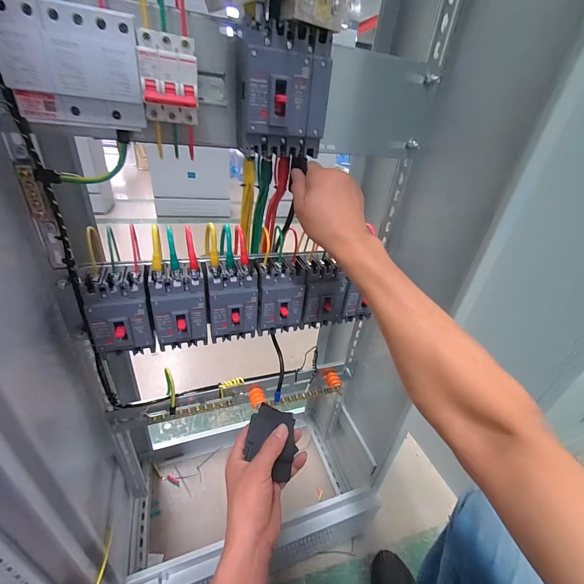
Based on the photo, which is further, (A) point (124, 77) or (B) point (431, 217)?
(B) point (431, 217)

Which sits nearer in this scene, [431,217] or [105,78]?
[105,78]

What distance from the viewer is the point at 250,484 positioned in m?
0.342

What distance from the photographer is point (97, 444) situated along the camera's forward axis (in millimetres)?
555

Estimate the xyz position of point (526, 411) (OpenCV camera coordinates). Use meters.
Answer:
(0.207, 0.105, 0.260)

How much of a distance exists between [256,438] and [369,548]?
0.662 metres

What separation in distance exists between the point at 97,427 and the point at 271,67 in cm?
64.5

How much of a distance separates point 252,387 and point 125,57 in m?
0.609

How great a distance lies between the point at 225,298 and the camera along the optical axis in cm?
45.2

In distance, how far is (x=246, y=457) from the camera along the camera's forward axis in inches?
15.18

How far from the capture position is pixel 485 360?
28.0 centimetres

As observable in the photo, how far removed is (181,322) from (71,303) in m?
0.182

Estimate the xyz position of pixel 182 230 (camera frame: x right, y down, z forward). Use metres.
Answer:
(-0.374, -0.209, 1.002)

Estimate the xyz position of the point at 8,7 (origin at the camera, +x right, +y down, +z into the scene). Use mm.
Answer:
(-241, -242, 250)

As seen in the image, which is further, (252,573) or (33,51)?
(252,573)

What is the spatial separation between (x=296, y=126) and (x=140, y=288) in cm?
29.8

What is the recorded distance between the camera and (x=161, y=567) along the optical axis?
0.584 m

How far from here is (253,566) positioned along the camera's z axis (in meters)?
0.305

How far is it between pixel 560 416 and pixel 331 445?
35.35 inches

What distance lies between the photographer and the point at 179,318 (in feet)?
1.440

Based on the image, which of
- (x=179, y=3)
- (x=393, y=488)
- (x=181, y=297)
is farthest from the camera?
(x=393, y=488)

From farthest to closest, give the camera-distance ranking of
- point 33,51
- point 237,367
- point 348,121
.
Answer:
point 237,367, point 348,121, point 33,51

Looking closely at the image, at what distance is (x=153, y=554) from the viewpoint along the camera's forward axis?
0.725 meters
